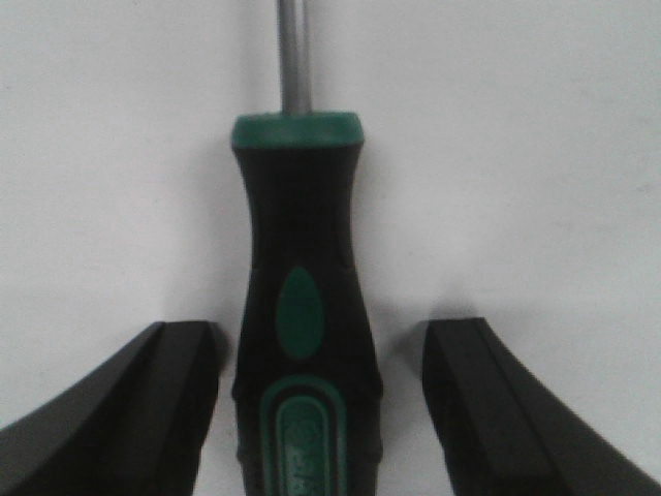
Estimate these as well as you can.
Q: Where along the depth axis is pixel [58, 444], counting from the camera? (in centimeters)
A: It's about 6.5 cm away.
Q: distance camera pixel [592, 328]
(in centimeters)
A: It's roughly 11.6 cm from the lens.
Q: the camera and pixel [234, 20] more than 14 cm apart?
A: No
